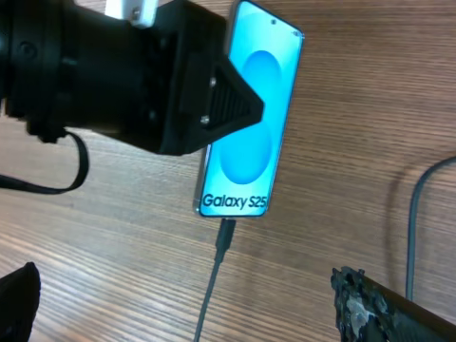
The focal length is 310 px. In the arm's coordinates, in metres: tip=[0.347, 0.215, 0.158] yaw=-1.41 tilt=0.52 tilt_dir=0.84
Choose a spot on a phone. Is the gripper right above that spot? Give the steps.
Phone: at (238, 166)
Where the gripper would land: (256, 209)
Error right in the picture ≈ -0.011 m
Error up in the picture ≈ 0.033 m
Picture right, in the arm's axes = (cos(yaw), sin(yaw)) = (cos(-1.41), sin(-1.41)) = (0.160, -0.987)
Picture up, in the arm's axes = (-sin(yaw), cos(yaw)) = (0.987, 0.160)
Move = error right * picture right + error up * picture up = -0.011 * (0.160, -0.987) + 0.033 * (0.987, 0.160) = (0.031, 0.016) m
New position = tip + move = (0.347, 0.215) + (0.031, 0.016) = (0.378, 0.231) m
Length of the move = sqrt(0.031^2 + 0.016^2) = 0.035 m
Lined up (within 0.02 m)? 0.035 >= 0.02, so no
